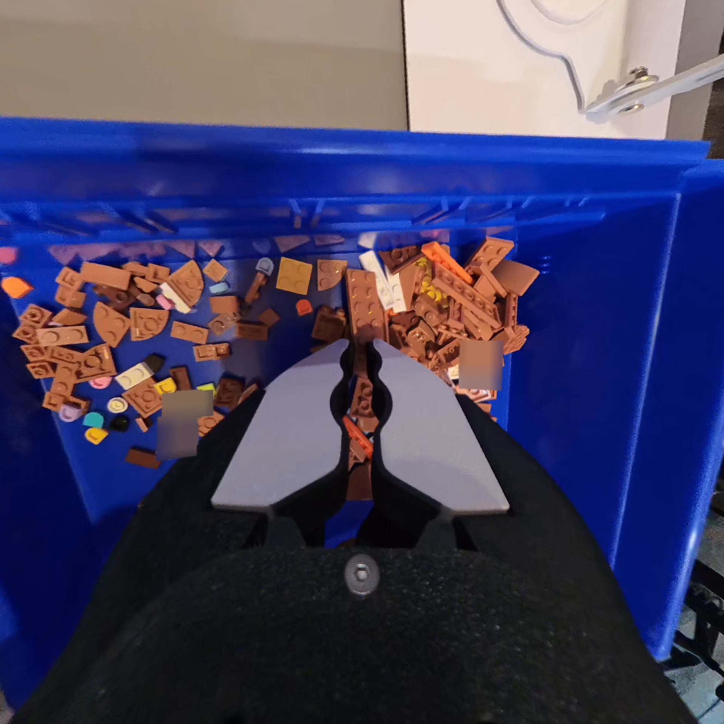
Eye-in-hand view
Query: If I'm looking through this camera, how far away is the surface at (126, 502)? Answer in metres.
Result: 0.168 metres
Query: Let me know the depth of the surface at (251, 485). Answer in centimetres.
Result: 6.7 centimetres
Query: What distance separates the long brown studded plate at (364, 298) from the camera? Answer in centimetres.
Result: 14.8 centimetres
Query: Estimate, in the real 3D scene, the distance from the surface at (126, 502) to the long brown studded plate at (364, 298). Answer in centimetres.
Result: 17.2 centimetres
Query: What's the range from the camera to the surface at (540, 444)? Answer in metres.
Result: 0.192 metres
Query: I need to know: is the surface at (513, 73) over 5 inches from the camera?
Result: yes
